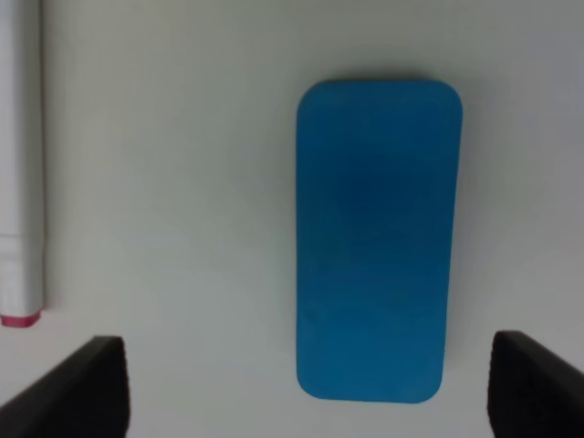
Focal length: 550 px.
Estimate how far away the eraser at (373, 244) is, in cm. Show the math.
Physical size ≈ 10.8 cm
Edges: (366, 401), (381, 80)
Size in pixels = √((381 - 366)² + (401 - 80)²) = 321 px
Distance from the camera = focal length · physical size / size in pixels = 550 · 10.8 / 321 = 18.5 cm
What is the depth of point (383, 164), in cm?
17.0
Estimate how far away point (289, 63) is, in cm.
18.1
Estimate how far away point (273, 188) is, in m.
0.19
